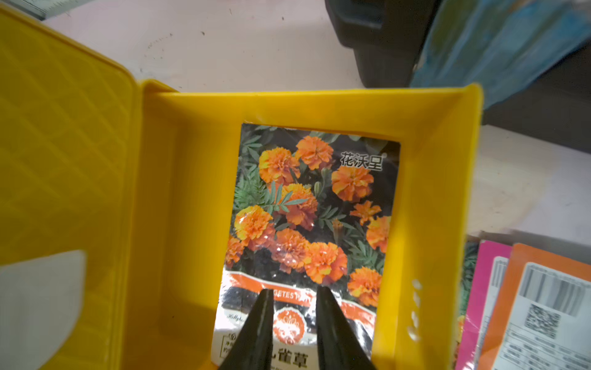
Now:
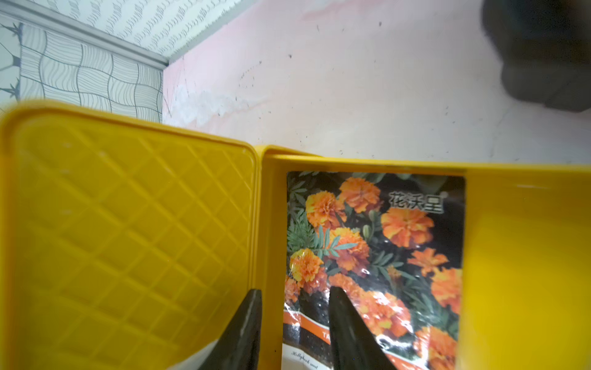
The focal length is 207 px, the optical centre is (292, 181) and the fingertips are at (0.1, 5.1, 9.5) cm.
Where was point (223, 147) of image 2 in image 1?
[91, 59]
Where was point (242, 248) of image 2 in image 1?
[115, 171]
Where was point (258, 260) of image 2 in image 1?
[139, 190]
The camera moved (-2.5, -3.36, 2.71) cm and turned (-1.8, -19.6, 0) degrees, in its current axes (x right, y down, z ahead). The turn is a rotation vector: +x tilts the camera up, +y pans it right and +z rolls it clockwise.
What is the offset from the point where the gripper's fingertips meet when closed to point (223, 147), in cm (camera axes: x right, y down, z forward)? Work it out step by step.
Match in image 1: (91, 59)
Lens distortion: small, but non-square pixels can throw off triangulation
Estimated depth: about 8.7 cm
Right of the camera = (x - centre x) * depth / focal length = (223 - 292) * 8.7 / 207 = -2.9 cm
Down from the camera = (y - centre y) * depth / focal length = (147 - 181) * 8.7 / 207 = -1.4 cm
Offset = (right, down, depth) - fingertips = (-2.9, -1.4, 8.7) - (0.1, 5.1, 9.5) = (-3.0, -6.5, -0.8) cm
Between the fingers? no
